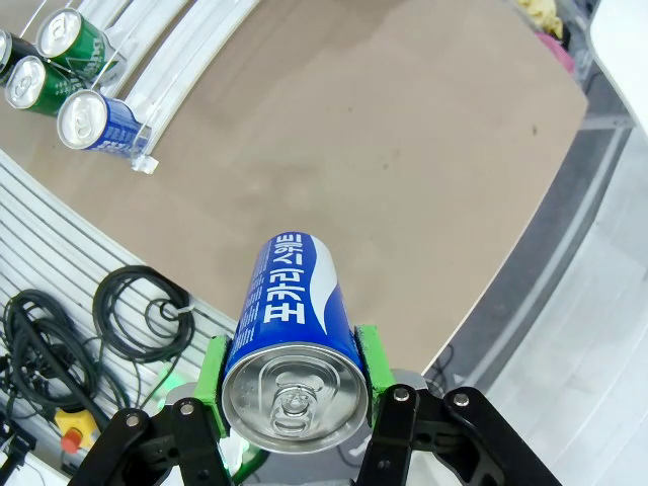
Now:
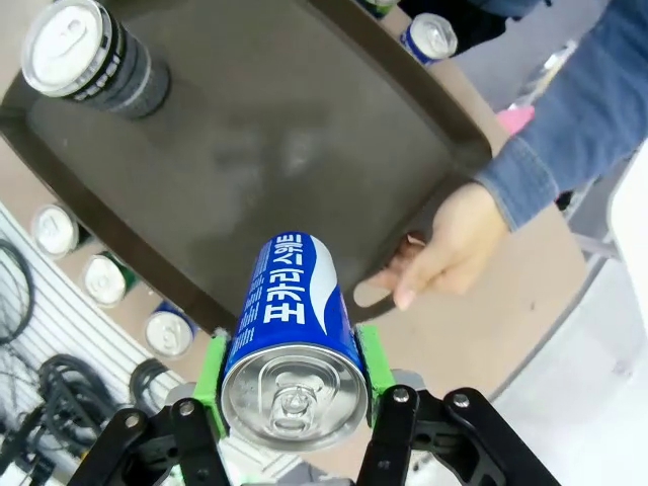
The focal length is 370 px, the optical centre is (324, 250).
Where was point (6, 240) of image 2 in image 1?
out of view
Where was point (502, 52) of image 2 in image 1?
out of view
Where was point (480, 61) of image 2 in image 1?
out of view
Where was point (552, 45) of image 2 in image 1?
out of view
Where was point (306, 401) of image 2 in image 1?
moved
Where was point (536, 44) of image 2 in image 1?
out of view
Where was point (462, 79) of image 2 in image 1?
out of view
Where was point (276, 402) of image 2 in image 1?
moved
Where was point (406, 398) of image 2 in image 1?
on the gripper
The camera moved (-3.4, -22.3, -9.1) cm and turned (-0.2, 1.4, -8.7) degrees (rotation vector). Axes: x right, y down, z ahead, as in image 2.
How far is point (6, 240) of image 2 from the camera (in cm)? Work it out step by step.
Same point in image 1: out of view, so can't triangulate
Depth ≈ 53.2 cm
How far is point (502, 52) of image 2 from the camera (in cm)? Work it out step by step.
Same point in image 1: out of view, so can't triangulate
Depth ≈ 129.4 cm
